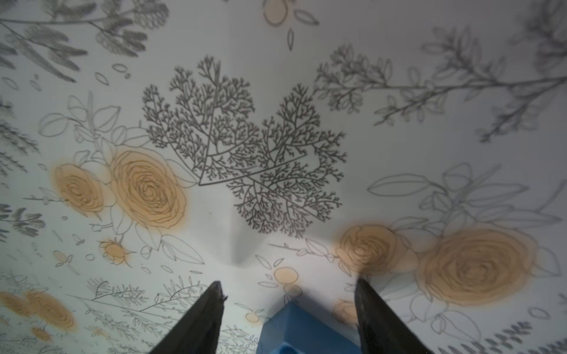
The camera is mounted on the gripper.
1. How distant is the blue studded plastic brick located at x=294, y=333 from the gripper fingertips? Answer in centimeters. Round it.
About 2 cm straight-line.
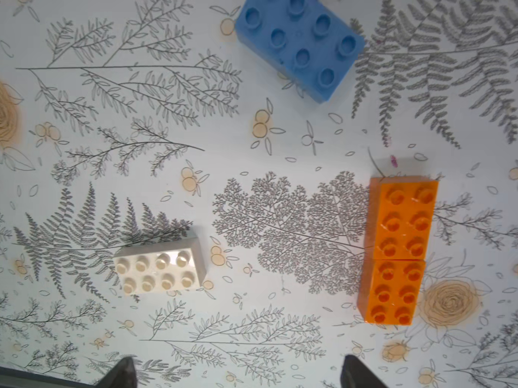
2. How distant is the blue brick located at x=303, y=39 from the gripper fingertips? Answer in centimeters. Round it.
About 15 cm straight-line.
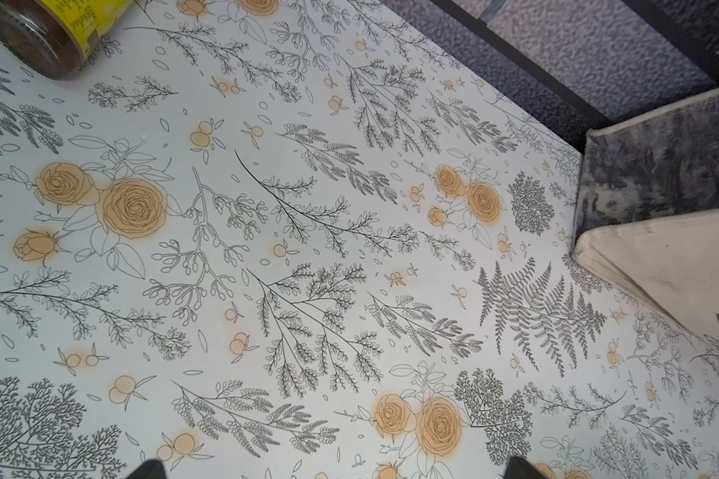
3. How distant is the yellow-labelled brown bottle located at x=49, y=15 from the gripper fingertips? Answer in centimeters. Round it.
About 26 cm straight-line.
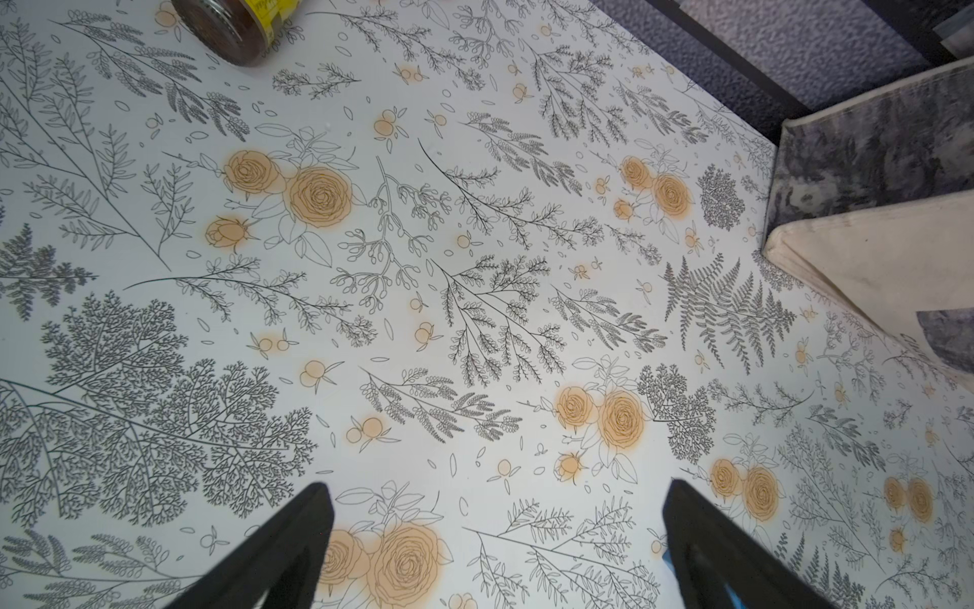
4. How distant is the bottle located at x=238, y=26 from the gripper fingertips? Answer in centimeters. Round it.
About 26 cm straight-line.
